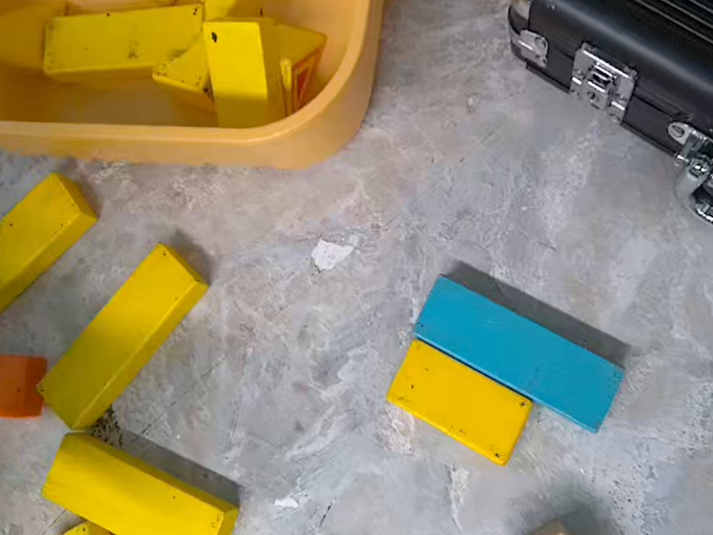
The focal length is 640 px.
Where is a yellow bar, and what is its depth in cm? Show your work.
Position in the image: (448, 394)
Edges: (399, 370), (519, 434)
Apparent size = √((519 − 399)² + (434 − 370)²) = 136 px
Real size ≈ 5.8 cm
Distance from the camera = focal length × real size / apparent size = 640 × 5.8 / 136 = 27.3 cm
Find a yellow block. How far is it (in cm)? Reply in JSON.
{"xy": [54, 215], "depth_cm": 32.8}
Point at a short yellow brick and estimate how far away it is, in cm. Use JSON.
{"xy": [175, 521], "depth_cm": 29.2}
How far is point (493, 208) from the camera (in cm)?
31.0
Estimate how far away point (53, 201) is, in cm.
32.9
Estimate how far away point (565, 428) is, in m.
0.289
